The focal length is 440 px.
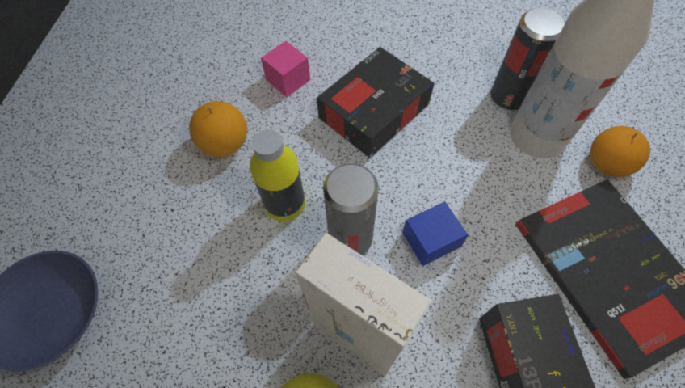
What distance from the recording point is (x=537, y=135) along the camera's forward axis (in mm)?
552

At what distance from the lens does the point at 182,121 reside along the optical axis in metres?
0.623

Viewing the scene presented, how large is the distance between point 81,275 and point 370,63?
0.444 m

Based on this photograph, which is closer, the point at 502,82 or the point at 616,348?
the point at 616,348

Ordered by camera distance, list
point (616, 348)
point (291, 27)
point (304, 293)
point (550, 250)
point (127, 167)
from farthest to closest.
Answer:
point (291, 27), point (127, 167), point (550, 250), point (616, 348), point (304, 293)

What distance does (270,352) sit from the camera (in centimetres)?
47.8

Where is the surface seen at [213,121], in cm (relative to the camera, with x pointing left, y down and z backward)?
(15.7, -8.8, -54.1)

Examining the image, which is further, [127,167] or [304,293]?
[127,167]

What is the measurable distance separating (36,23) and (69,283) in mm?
434

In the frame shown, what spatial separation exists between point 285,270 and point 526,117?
351 millimetres

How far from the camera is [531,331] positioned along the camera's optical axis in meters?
0.418

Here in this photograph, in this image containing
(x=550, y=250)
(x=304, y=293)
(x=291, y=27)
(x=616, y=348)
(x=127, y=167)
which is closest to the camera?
(x=304, y=293)

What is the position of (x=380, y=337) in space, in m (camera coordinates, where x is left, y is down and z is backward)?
(-0.027, 0.103, -0.319)

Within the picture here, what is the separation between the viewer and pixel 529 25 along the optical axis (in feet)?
1.681

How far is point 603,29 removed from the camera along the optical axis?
0.413 metres

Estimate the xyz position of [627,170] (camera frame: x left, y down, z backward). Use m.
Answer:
(-0.343, -0.028, -0.534)

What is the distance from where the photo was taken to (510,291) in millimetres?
504

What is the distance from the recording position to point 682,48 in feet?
2.205

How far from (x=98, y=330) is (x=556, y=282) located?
51.7 centimetres

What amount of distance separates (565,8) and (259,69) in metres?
0.499

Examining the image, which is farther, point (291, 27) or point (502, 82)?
point (291, 27)

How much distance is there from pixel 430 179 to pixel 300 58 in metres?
0.243

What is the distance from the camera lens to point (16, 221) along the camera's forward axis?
0.556 metres
